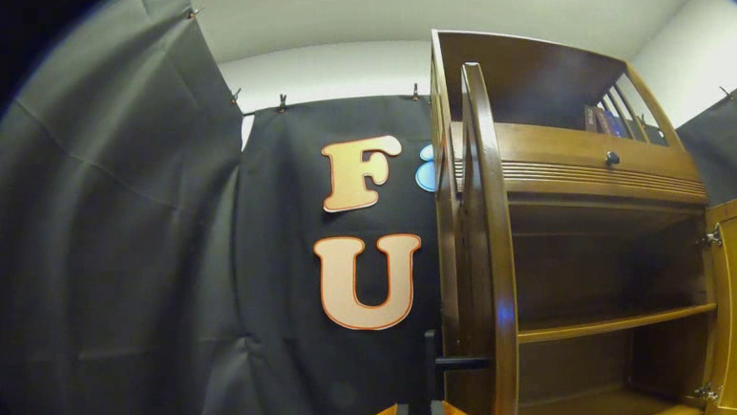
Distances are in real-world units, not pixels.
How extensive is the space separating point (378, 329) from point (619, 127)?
1052 millimetres

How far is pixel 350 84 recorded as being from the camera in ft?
4.029

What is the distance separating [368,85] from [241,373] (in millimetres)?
1298

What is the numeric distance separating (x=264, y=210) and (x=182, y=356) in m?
0.587

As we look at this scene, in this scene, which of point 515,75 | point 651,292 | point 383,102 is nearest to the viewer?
point 651,292

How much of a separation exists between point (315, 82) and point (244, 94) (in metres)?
0.319

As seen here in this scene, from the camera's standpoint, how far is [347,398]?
0.830m

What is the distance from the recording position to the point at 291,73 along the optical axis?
1285 mm

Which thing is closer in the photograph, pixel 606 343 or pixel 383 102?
pixel 606 343

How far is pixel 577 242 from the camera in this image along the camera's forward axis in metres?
0.713

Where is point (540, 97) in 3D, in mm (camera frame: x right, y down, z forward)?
(532, -446, 836)

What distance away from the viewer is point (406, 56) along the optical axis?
1.296 metres

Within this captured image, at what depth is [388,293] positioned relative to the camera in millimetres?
898

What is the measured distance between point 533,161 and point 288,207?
0.812 meters

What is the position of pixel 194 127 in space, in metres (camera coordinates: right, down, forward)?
(-0.532, -0.299, 0.796)

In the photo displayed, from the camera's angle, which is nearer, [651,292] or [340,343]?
[651,292]

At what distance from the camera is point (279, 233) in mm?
1002

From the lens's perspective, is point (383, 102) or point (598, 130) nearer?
point (598, 130)

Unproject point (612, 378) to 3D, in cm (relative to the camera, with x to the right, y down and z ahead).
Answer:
(71.3, 54.1, 54.5)

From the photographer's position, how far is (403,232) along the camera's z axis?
3.117 ft

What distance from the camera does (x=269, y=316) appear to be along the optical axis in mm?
901

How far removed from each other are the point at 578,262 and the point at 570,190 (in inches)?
17.87

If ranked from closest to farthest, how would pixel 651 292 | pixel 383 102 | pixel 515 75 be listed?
pixel 651 292
pixel 515 75
pixel 383 102
